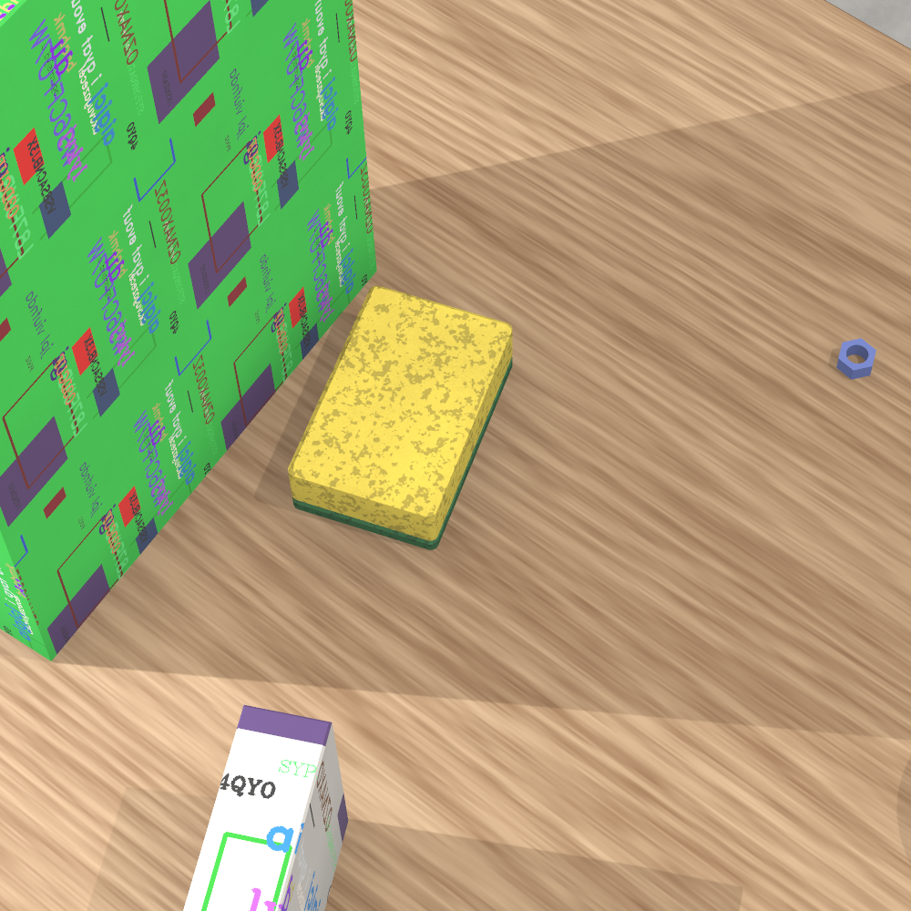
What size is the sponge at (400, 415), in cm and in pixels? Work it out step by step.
Physical size ≈ 8.9 cm
Edge pixels: (355, 525), (446, 305)
Size in the image = √((446 - 355)² + (525 - 305)²) = 238 px
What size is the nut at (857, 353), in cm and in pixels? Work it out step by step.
Physical size ≈ 1.6 cm
Edge pixels: (851, 379), (861, 338)
Size in the image = √((861 - 851)² + (379 - 338)²) = 42 px
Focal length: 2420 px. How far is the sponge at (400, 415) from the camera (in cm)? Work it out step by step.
Distance = focal length · physical size / size in the image = 2420 · 8.9 / 238 = 90.5 cm
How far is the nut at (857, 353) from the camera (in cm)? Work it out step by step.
Distance = focal length · physical size / size in the image = 2420 · 1.6 / 42 = 92.2 cm
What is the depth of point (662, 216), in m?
0.94
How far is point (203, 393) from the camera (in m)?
0.85
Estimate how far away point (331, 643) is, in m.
0.85
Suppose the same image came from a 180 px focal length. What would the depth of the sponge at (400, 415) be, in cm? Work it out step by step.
Distance = focal length · physical size / size in the image = 180 · 8.9 / 238 = 6.7 cm
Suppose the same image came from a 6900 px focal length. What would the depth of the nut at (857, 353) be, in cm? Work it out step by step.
Distance = focal length · physical size / size in the image = 6900 · 1.6 / 42 = 262.9 cm
